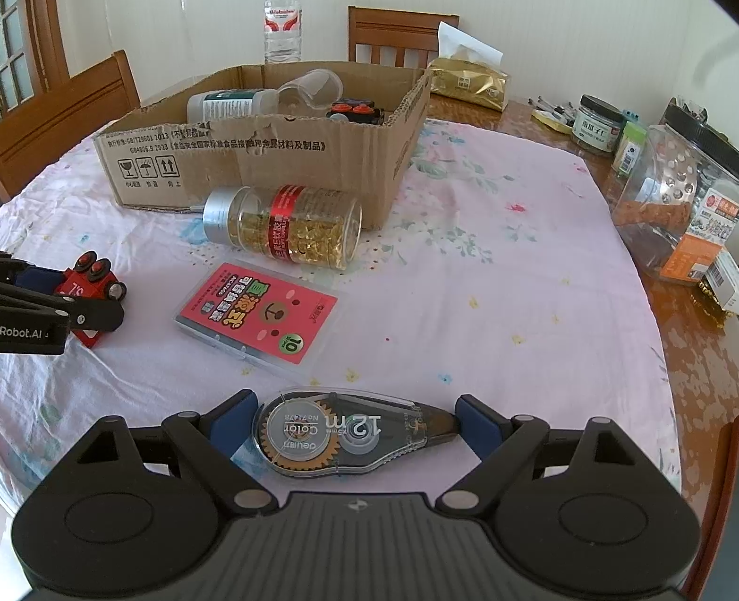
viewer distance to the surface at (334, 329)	183 millimetres
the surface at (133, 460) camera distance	57 millimetres
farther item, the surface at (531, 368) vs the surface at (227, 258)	The surface at (227, 258)
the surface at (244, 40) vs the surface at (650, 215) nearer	The surface at (650, 215)
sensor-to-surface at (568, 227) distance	262 millimetres
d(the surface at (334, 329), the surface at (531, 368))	108 millimetres
